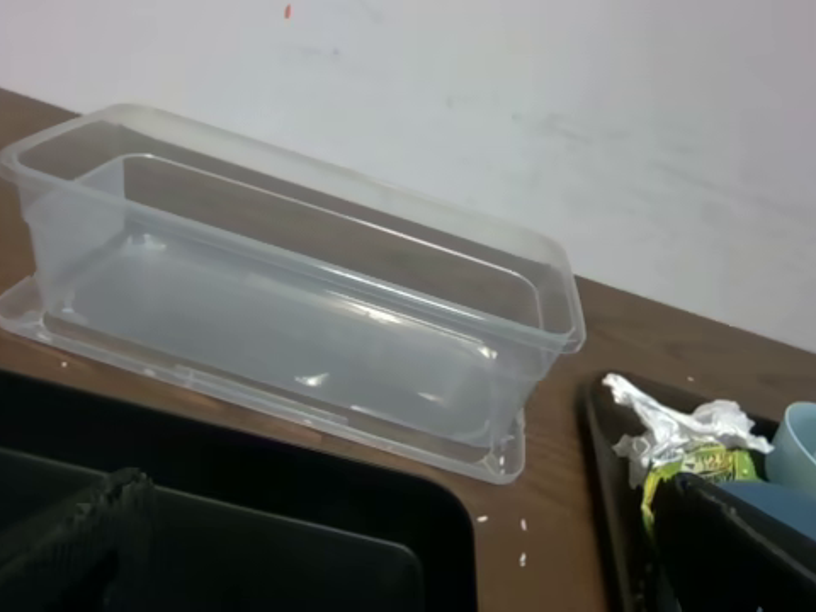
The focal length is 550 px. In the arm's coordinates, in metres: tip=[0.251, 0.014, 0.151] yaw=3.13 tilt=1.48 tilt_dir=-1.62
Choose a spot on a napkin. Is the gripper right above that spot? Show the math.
Napkin: pixel (675, 422)
Going straight down, the gripper lands: below the picture
Gap right in the picture: about 0.217 m
Gap up in the picture: about 0.200 m
Picture right, in the arm's axes = (cos(yaw), sin(yaw)) = (cos(3.13), sin(3.13)) = (-1.000, 0.012)
Picture up, in the arm's axes = (-sin(yaw), cos(yaw)) = (-0.012, -1.000)
Move = gap right * picture right + gap up * picture up = 0.217 * (-1.000, 0.012) + 0.200 * (-0.012, -1.000) = (-0.219, -0.197) m
Goal = tip + move = (0.251, 0.014) + (-0.219, -0.197) = (0.032, -0.183) m
Length of the move = sqrt((-0.219)^2 + (-0.197)^2) = 0.295 m
Lined up (within 0.02 m)? 0.295 >= 0.02, so no
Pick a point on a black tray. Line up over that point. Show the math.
Black tray: pixel (286, 495)
Going straight down, the gripper lands: below the picture
Gap right in the picture: about -0.014 m
Gap up in the picture: about 0.113 m
Picture right, in the arm's axes = (cos(yaw), sin(yaw)) = (cos(3.13), sin(3.13)) = (-1.000, 0.012)
Picture up, in the arm's axes = (-sin(yaw), cos(yaw)) = (-0.012, -1.000)
Move = gap right * picture right + gap up * picture up = -0.014 * (-1.000, 0.012) + 0.113 * (-0.012, -1.000) = (0.013, -0.113) m
Goal = tip + move = (0.251, 0.014) + (0.013, -0.113) = (0.264, -0.099) m
Length of the move = sqrt(0.013^2 + (-0.113)^2) = 0.114 m
Lined up already (within 0.02 m)? 0.114 >= 0.02, so no
